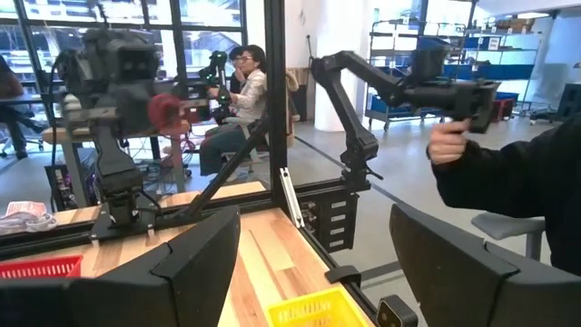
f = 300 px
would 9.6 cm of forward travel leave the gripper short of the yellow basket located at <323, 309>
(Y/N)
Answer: Y
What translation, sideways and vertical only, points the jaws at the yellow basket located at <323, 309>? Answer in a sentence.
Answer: Adjust 3.2 cm to the right and 27.1 cm down.
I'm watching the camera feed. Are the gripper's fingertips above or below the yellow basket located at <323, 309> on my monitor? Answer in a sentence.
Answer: In the image, the gripper's fingertips are above the yellow basket located at <323, 309>.
